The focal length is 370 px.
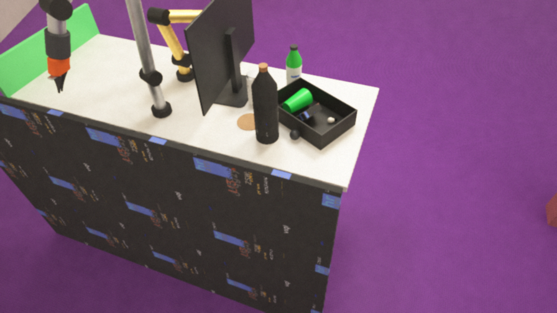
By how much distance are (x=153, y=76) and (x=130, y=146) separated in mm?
338

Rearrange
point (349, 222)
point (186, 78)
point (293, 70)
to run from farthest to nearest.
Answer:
point (349, 222), point (186, 78), point (293, 70)

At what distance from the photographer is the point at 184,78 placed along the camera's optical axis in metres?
1.640

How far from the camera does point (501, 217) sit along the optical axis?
207.9cm

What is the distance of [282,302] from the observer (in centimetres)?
158.1

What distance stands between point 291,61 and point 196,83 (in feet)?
1.364

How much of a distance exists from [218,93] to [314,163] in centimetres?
47.3

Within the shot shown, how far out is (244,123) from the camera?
1.455 meters

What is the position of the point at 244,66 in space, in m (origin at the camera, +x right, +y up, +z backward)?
(-0.158, 0.420, -1.735)

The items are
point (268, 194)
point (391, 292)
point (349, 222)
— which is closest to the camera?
point (268, 194)

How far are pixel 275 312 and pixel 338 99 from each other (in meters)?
1.002

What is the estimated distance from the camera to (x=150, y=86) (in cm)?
139.6

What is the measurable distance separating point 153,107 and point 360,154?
4.674 ft

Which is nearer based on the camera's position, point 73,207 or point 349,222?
point 73,207

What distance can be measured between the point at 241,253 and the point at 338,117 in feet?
2.105

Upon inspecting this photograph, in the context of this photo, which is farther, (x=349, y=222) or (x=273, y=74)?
(x=349, y=222)

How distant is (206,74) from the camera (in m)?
1.313

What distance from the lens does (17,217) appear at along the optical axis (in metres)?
2.160

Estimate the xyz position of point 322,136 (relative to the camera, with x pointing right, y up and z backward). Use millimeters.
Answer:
(156, 69, -1305)

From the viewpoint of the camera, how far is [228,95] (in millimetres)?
1568

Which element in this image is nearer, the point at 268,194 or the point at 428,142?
the point at 268,194

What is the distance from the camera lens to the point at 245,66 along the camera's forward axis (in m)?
1.735

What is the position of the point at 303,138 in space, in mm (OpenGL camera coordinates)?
(92, 69, -1391)
